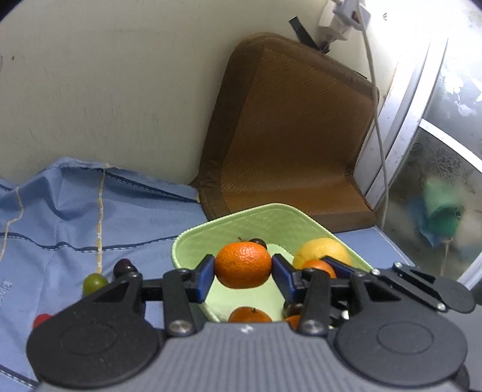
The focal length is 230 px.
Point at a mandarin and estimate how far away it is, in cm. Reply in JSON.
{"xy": [242, 264], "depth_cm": 13.3}
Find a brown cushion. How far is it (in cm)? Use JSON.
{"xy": [295, 130], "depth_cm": 34.7}
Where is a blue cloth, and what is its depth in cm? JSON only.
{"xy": [60, 217], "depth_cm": 21.0}
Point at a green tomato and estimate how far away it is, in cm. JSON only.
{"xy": [95, 282], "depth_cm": 15.2}
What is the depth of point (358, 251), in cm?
32.1
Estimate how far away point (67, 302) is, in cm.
14.1
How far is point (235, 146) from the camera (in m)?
0.327
